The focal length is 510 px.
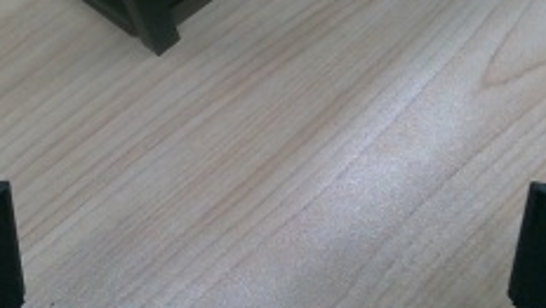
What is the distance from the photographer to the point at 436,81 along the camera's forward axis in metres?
0.215

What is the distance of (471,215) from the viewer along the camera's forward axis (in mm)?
178

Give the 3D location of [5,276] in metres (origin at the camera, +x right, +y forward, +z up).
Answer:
(-0.049, 0.087, -0.022)

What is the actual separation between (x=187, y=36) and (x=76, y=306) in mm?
141

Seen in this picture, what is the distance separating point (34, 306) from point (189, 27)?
0.498 feet

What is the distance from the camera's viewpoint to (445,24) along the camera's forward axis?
0.233 m

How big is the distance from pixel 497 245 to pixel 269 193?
7.7 centimetres

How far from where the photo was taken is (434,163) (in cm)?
19.2

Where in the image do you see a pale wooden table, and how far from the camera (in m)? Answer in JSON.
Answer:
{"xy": [373, 111], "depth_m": 0.210}

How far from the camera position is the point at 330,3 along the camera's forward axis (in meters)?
0.252

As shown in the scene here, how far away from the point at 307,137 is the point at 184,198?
0.054 metres

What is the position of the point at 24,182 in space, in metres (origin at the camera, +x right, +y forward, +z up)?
(-0.109, 0.212, -0.012)

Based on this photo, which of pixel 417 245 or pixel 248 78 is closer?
pixel 417 245

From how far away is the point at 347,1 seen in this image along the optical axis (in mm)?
252

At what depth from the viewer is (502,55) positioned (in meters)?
0.218

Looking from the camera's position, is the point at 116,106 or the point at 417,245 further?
the point at 116,106

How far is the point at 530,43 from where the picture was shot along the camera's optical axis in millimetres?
220

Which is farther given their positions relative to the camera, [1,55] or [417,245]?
[1,55]
